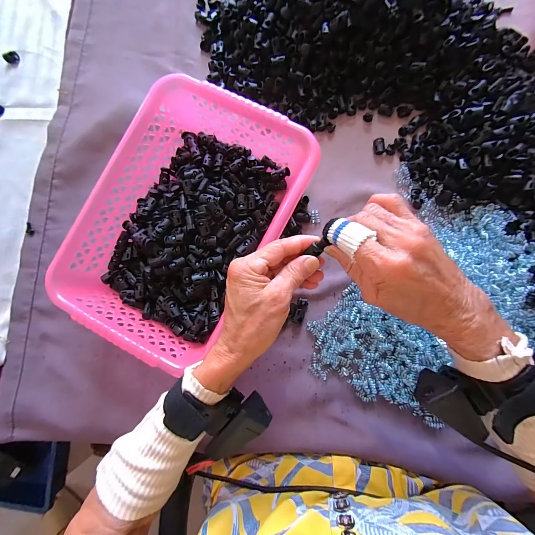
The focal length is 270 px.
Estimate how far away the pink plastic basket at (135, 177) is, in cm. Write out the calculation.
Edge pixels: (255, 102), (116, 346)
Physical size ≈ 35.4 cm
Size in the image = sqrt((255 - 116)^2 + (346 - 102)^2) = 281 px
Depth = focal length * physical size / size in the image = 270 * 35.4 / 281 = 34.0 cm
